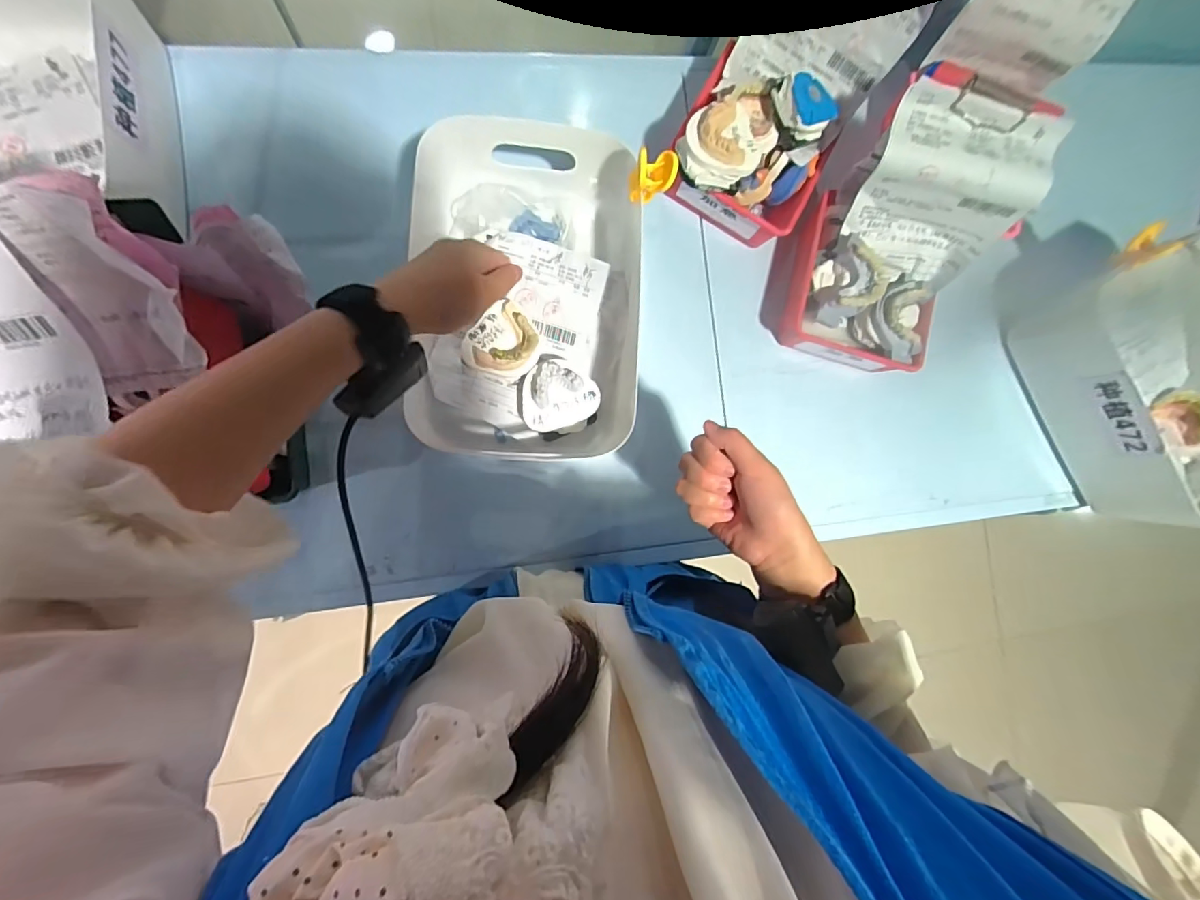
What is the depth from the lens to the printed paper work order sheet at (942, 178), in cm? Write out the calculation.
Edge pixels: (1006, 88), (911, 279)
Actual size across the line of sight ~ 21.0 cm
Size in pixels = sqrt((1006 - 911)**2 + (279 - 88)**2) = 213 px
Focal length ~ 510 px
Depth = focal length * actual size / size in pixels = 510 * 21.0 / 213 = 50.3 cm
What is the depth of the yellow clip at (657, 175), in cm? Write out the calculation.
Edge pixels: (644, 147), (644, 204)
Actual size across the line of sight ~ 5.1 cm
Size in pixels = 204 - 147 = 57 px
Depth = focal length * actual size / size in pixels = 510 * 5.1 / 57 = 45.6 cm
